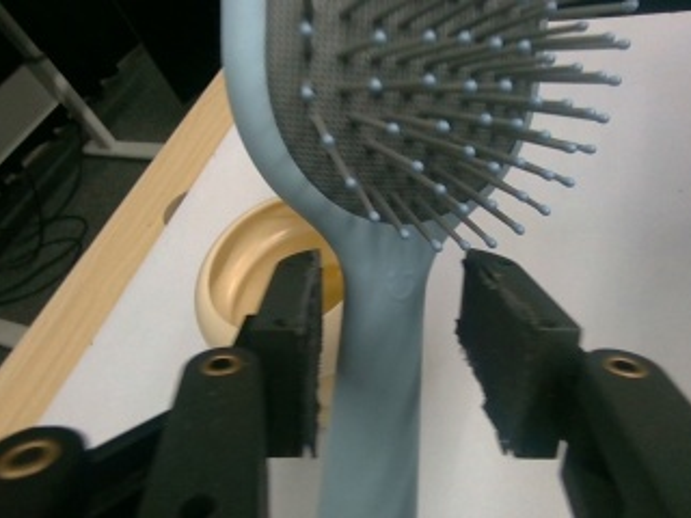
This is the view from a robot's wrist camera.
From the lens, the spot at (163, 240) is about 40.1 cm away.
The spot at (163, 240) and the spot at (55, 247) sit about 141.4 cm from each other.
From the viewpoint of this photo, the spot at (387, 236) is 12.2 cm away.
